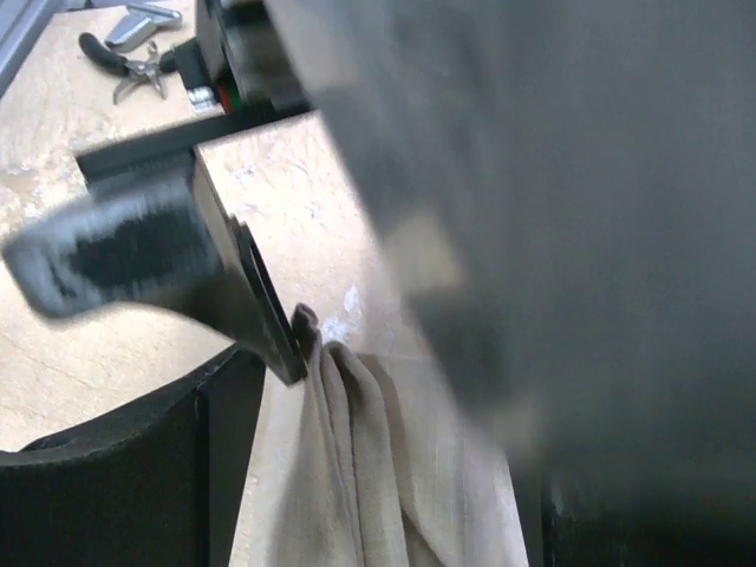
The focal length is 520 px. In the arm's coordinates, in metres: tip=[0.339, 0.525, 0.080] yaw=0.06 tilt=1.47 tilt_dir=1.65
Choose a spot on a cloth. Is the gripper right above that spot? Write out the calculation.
Cloth: at (399, 501)
Spot straight below the gripper: (398, 409)
Gap right in the image ≈ 0.000 m
Gap up in the image ≈ -0.033 m
Image right, in the arm's axes = (cos(yaw), sin(yaw)) = (cos(0.06), sin(0.06)) = (0.998, 0.060)
Image up, in the arm's axes = (-sin(yaw), cos(yaw)) = (-0.060, 0.998)
Move = gap right × image right + gap up × image up = 0.000 × (0.998, 0.060) + (-0.033) × (-0.060, 0.998) = (0.002, -0.033) m
Target = tip + move = (0.339, 0.525) + (0.002, -0.033) = (0.341, 0.492) m
Distance to move = √(0.002² + (-0.033)²) = 0.033 m
Lined up (within 0.02 m)? 0.033 ≥ 0.02, so no
